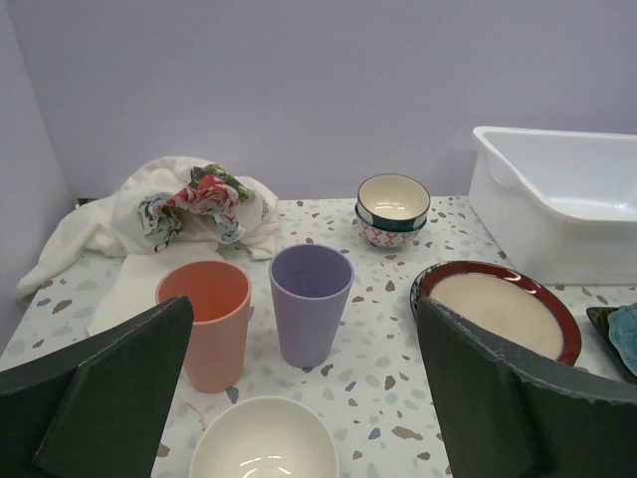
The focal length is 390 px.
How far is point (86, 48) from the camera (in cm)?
57.1
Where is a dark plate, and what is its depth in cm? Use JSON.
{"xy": [598, 314], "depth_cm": 52.2}
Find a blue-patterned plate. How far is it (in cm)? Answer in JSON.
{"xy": [622, 321], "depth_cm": 50.5}
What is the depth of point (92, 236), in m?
0.564
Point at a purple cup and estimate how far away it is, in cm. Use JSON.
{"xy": [311, 274], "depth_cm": 44.0}
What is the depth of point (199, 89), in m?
0.633
